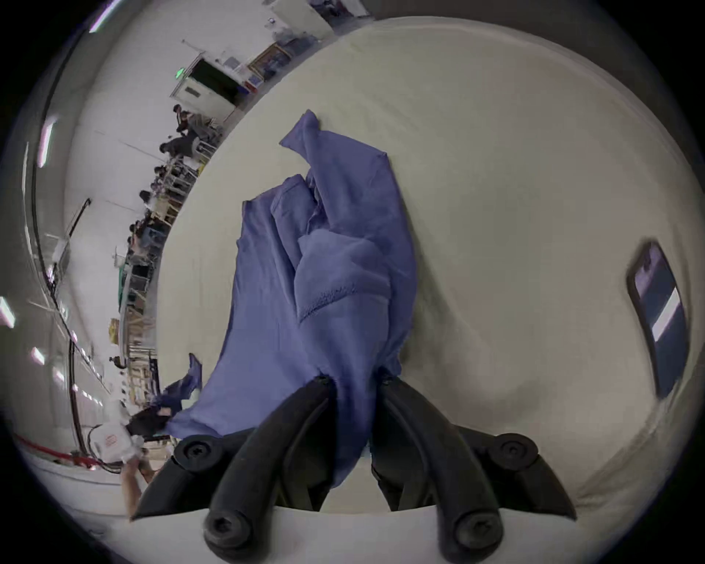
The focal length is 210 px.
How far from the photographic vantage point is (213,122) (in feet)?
12.164

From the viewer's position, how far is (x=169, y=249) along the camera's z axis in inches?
36.09

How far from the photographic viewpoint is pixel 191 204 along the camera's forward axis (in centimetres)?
77.6

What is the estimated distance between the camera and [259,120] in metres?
0.550

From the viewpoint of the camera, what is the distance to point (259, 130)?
499 millimetres

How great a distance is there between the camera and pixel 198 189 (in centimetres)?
77.8

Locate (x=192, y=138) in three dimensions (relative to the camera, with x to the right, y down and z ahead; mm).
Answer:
(-3327, -3005, 2806)

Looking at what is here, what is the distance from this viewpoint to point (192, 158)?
3.006 meters

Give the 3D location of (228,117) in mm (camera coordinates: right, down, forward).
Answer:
(-3838, -5113, 4370)

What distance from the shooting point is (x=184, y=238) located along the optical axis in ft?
2.265

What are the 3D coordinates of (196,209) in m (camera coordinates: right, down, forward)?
(-0.644, -0.299, 0.672)

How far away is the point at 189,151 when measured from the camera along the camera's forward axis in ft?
9.394
